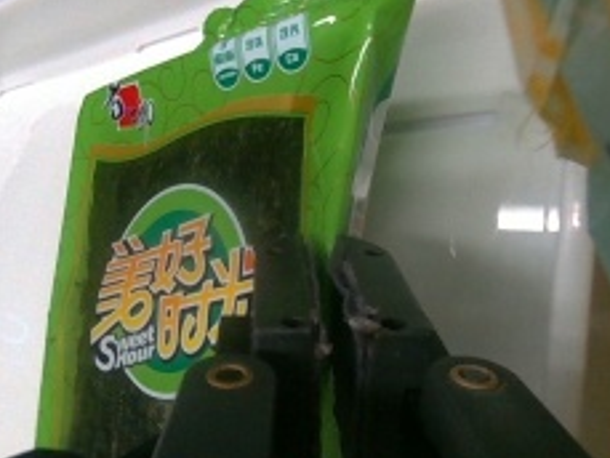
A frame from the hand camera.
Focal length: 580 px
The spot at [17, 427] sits 19.8 cm from the camera.
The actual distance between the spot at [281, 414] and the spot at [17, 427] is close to 16.5 cm.
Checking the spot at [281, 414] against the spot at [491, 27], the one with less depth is the spot at [281, 414].
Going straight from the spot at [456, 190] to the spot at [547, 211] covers 2.1 cm.
